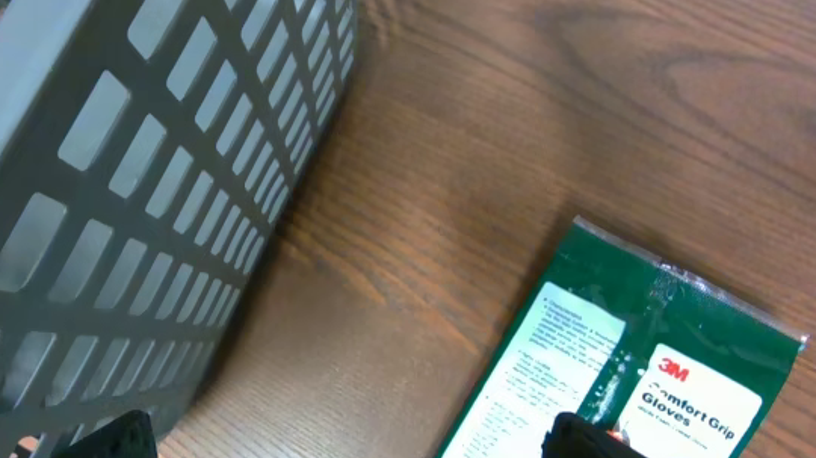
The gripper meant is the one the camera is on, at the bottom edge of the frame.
is the gripper right of the green glove package
Return a boolean.

false

how much further does the gripper need to advance to be level with the green glove package
Give it in mm. Just the number.

161

